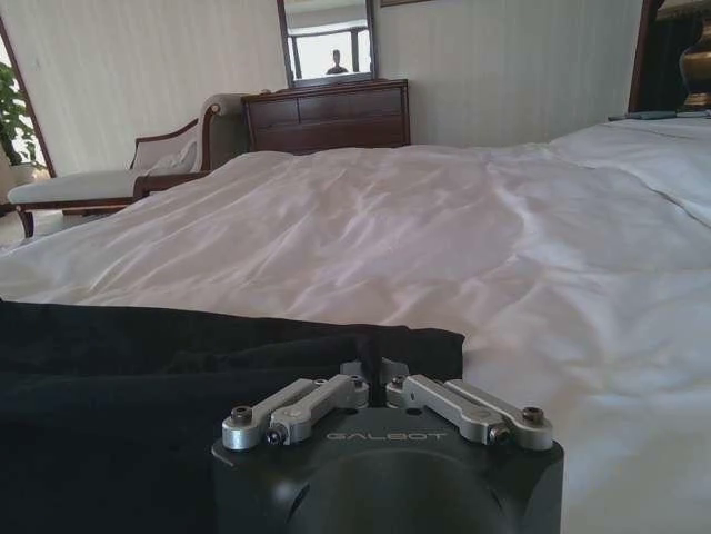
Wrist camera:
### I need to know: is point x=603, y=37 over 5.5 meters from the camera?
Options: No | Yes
No

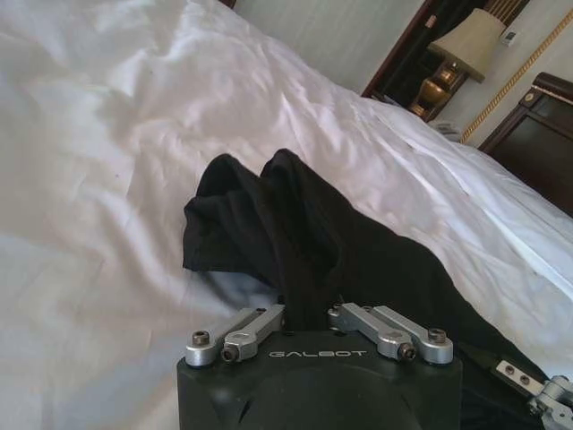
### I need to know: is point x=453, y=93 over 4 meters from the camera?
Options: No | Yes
No

